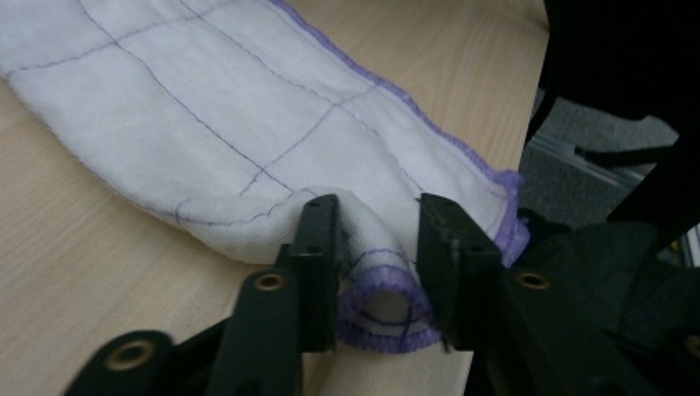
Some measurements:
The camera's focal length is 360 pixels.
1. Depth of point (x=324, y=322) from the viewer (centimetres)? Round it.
7
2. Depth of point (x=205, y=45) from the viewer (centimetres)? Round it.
16
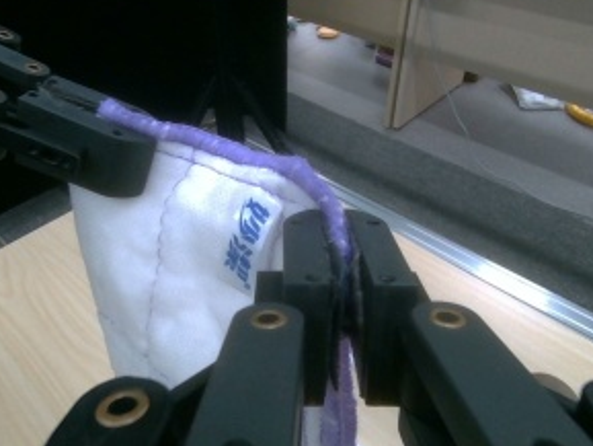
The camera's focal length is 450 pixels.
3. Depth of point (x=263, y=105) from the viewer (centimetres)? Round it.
154
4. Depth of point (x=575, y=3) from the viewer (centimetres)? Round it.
120
